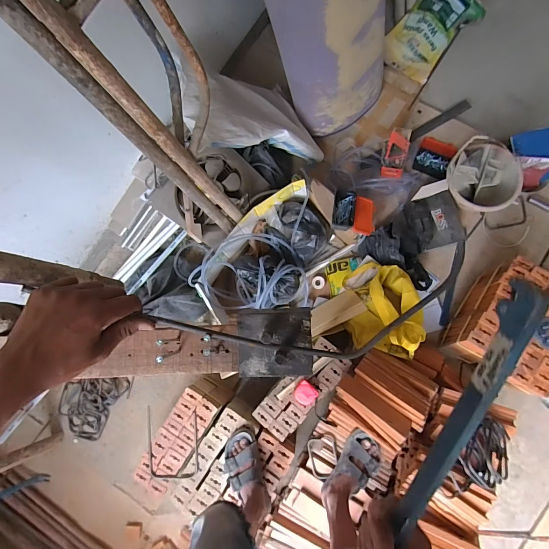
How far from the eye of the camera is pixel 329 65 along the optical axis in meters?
1.14

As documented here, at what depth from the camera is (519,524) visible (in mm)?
1172

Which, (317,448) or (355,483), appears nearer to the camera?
(355,483)

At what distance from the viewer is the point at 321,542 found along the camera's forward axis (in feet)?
3.36

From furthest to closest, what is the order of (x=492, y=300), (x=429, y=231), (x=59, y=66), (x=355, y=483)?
(x=429, y=231), (x=492, y=300), (x=355, y=483), (x=59, y=66)

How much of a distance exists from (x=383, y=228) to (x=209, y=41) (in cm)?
96.3

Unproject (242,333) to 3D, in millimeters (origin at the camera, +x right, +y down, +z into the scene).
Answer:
(-40, 72, 411)

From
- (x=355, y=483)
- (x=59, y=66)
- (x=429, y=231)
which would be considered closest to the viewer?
(x=59, y=66)

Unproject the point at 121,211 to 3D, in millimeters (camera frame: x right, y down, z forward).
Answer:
(-635, -260, 1378)

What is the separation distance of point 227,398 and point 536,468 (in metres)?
1.14

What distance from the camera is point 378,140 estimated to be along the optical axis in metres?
1.42

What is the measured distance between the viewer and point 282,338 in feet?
1.34

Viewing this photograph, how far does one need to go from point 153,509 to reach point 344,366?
0.95 m

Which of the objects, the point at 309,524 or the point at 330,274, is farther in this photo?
the point at 330,274

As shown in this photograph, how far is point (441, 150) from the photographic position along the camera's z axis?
4.426 ft

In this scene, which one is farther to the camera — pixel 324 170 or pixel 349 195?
pixel 324 170

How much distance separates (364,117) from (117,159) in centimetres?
102.8

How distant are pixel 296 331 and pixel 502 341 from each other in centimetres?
21.2

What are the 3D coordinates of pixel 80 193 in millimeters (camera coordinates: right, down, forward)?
(-689, -288, 1182)

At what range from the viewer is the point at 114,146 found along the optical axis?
1.18 metres

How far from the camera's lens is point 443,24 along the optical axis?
4.442ft

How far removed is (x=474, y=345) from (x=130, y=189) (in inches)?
54.68

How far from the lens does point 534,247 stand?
1307mm
